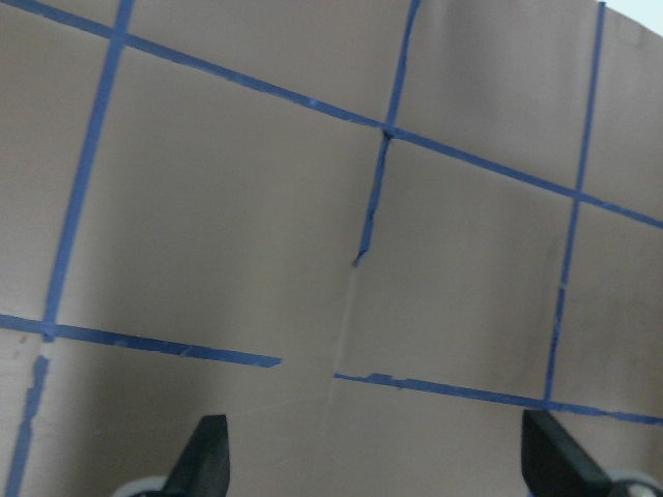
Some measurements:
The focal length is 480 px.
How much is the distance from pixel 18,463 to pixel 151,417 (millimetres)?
98 mm

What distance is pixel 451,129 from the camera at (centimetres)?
48.9 cm

